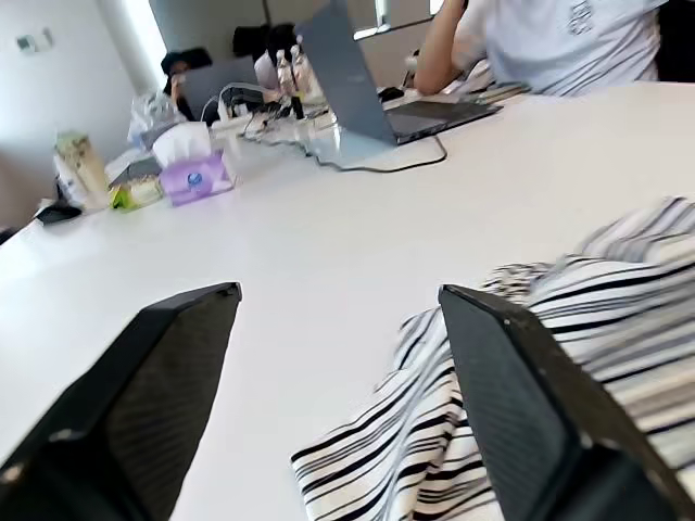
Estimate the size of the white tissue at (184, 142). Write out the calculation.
Actual span: about 10.3 cm
Endpoints: (153, 150), (208, 137)
Span in the image = sqrt((208 - 153)^2 + (150 - 137)^2) = 57 px
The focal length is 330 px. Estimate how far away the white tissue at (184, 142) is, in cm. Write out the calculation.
Distance = focal length * actual span / span in the image = 330 * 10.3 / 57 = 59.6 cm
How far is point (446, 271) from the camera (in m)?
0.28
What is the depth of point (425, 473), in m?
0.15
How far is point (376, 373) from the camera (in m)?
0.21
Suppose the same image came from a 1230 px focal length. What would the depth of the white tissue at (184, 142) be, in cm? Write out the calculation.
Distance = focal length * actual span / span in the image = 1230 * 10.3 / 57 = 222.3 cm
